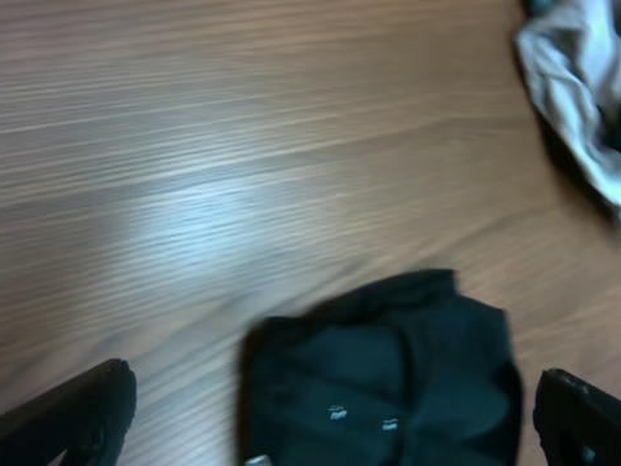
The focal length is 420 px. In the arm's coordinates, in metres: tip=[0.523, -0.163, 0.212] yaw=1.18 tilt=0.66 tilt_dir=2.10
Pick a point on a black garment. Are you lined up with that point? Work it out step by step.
Black garment: at (383, 381)
Going straight down, the gripper lands at: (201, 296)
Error right in the picture ≈ 0.104 m
Error up in the picture ≈ -0.050 m
Picture right, in the arm's axes = (cos(yaw), sin(yaw)) = (cos(1.18), sin(1.18)) = (0.381, 0.925)
Picture up, in the arm's axes = (-sin(yaw), cos(yaw)) = (-0.925, 0.381)
Move = error right × picture right + error up × picture up = 0.104 × (0.381, 0.925) + (-0.050) × (-0.925, 0.381) = (0.086, 0.077) m
New position = tip + move = (0.523, -0.163) + (0.086, 0.077) = (0.609, -0.086) m
Length of the move = √(0.086² + 0.077²) = 0.115 m
Lined up (within 0.02 m)? 0.115 ≥ 0.02, so no
